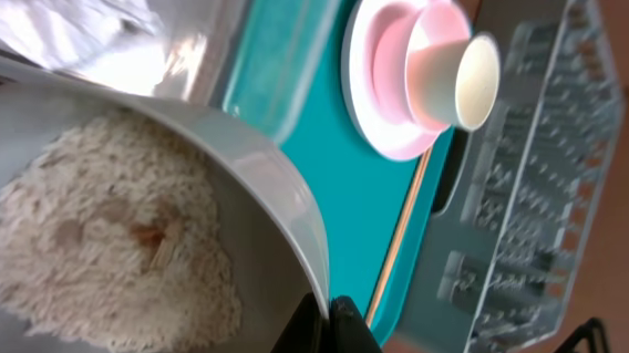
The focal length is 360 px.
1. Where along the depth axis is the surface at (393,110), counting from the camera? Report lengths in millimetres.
Roughly 343 mm from the viewpoint.
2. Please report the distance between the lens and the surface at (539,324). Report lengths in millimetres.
Looks like 714 mm.
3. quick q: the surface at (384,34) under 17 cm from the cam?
no
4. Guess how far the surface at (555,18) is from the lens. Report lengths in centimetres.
Somewhere near 39.7 cm.
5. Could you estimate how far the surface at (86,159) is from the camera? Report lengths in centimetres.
It's 11.6 cm away.
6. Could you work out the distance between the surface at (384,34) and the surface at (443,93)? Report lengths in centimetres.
Roughly 8.4 cm in a straight line.
